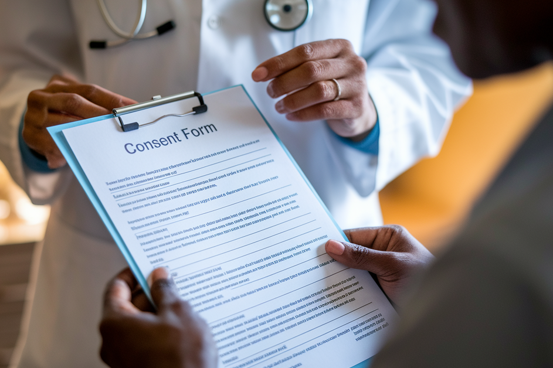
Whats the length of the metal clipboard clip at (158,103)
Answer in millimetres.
82 mm
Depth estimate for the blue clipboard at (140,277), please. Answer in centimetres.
50.9 cm
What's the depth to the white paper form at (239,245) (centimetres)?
55.2 cm
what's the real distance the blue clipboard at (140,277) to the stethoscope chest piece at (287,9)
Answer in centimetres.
33.2 cm
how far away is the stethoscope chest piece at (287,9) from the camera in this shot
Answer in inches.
26.3 in
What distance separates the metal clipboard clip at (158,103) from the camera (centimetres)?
59.1 cm
